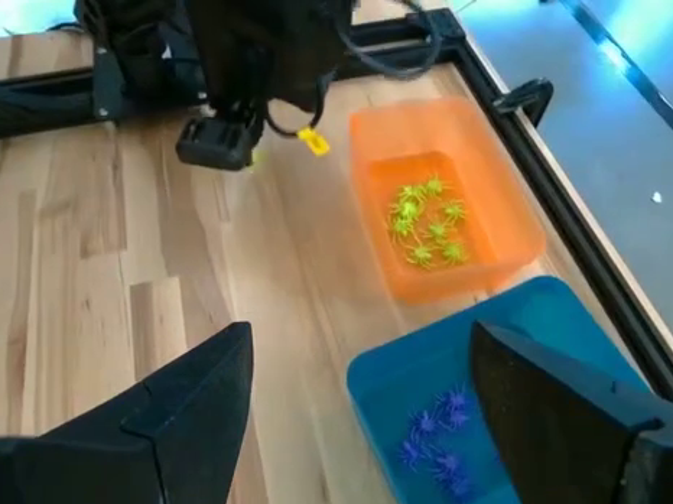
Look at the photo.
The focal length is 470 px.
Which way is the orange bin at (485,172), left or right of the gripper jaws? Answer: right
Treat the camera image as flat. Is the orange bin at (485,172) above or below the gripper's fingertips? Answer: above
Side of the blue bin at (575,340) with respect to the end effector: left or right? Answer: right
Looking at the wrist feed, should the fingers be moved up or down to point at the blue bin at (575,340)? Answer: down
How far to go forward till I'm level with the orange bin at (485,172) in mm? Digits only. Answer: 374
